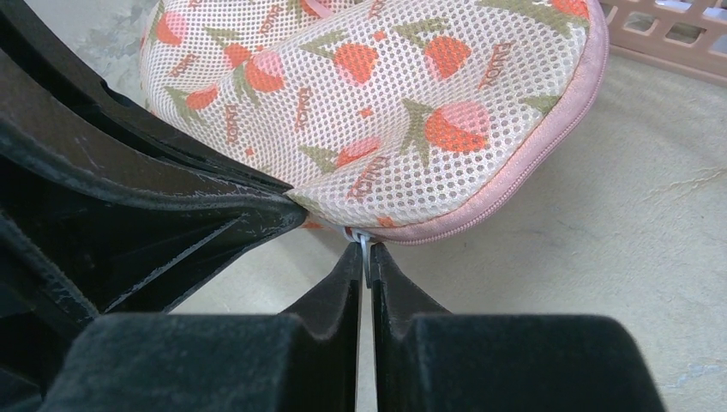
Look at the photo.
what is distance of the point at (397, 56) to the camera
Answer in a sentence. Seen from the camera, the point at (397, 56) lies at a depth of 16.5 cm.
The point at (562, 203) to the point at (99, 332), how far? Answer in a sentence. Measured point to point, the point at (562, 203) and the point at (99, 332) are 22.2 cm apart.
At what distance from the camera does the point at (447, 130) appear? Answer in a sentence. The range from the camera to the point at (447, 130) is 13.0 cm.
